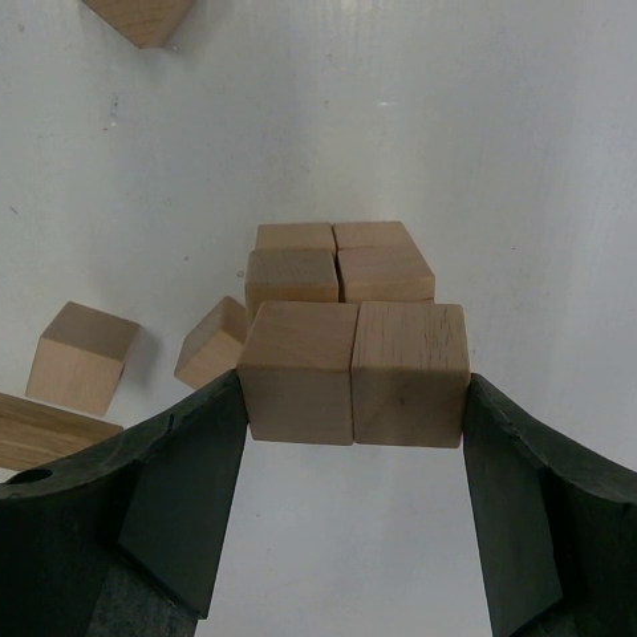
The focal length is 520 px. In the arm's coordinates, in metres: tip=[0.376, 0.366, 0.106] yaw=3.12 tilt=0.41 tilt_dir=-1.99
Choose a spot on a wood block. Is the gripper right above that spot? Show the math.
Wood block: pixel (410, 372)
Spot straight below the gripper: (354, 380)
Offset right in the picture ≈ 0.013 m
Offset up in the picture ≈ 0.012 m
Picture right, in the arm's axes = (cos(yaw), sin(yaw)) = (cos(3.12), sin(3.12)) = (-1.000, 0.022)
Picture up, in the arm's axes = (-sin(yaw), cos(yaw)) = (-0.022, -1.000)
Move = offset right · picture right + offset up · picture up = 0.013 · (-1.000, 0.022) + 0.012 · (-0.022, -1.000) = (-0.013, -0.012) m
Goal = tip + move = (0.376, 0.366) + (-0.013, -0.012) = (0.363, 0.354) m
Distance to move = √((-0.013)² + (-0.012)²) = 0.018 m
Lined up (within 0.02 m)? 0.018 < 0.02, so yes
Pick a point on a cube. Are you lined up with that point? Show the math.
Cube: pixel (84, 348)
Spot straight below the gripper: (354, 380)
Offset right in the picture ≈ -0.097 m
Offset up in the picture ≈ -0.018 m, ignoring height (the point only appears above the landing spot because of the viewpoint)
Picture right, in the arm's axes = (cos(yaw), sin(yaw)) = (cos(3.12), sin(3.12)) = (-1.000, 0.022)
Picture up, in the arm's axes = (-sin(yaw), cos(yaw)) = (-0.022, -1.000)
Move = offset right · picture right + offset up · picture up = -0.097 · (-1.000, 0.022) + (-0.018) · (-0.022, -1.000) = (0.097, 0.016) m
Goal = tip + move = (0.376, 0.366) + (0.097, 0.016) = (0.473, 0.382) m
Distance to move = √(0.097² + 0.016²) = 0.098 m
Lined up (within 0.02 m)? 0.098 ≥ 0.02, so no
